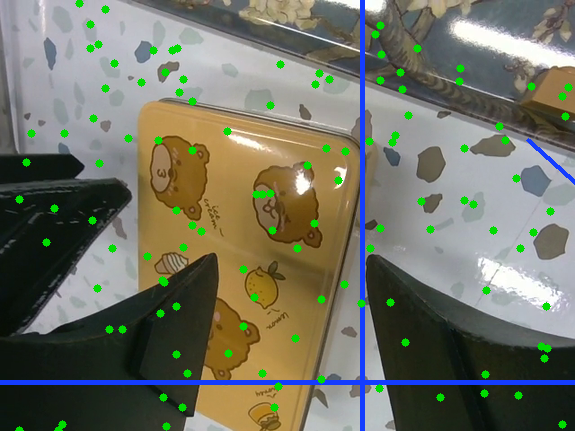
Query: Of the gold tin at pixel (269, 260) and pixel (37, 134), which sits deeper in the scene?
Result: Pixel (37, 134)
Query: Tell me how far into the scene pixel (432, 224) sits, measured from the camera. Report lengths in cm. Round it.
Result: 20cm
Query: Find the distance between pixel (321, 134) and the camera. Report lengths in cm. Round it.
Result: 15cm
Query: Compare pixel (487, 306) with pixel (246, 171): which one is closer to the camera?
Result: Pixel (246, 171)
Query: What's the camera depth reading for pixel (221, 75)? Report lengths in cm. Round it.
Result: 22cm
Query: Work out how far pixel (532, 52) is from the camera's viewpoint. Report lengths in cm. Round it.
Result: 16cm
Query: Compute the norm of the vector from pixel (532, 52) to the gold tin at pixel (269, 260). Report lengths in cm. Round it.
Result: 15cm
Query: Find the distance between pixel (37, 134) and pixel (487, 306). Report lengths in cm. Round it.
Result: 36cm
